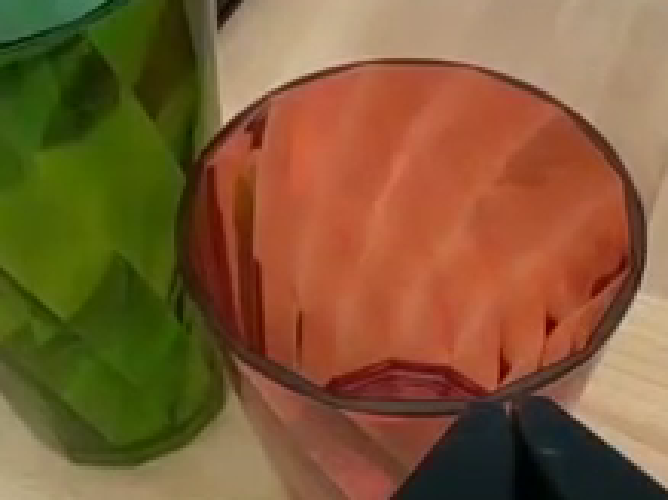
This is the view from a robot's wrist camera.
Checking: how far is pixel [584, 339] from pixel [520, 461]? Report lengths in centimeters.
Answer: 10.4 centimetres
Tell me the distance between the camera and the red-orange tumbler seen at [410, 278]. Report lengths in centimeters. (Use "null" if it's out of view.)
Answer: 24.6 centimetres
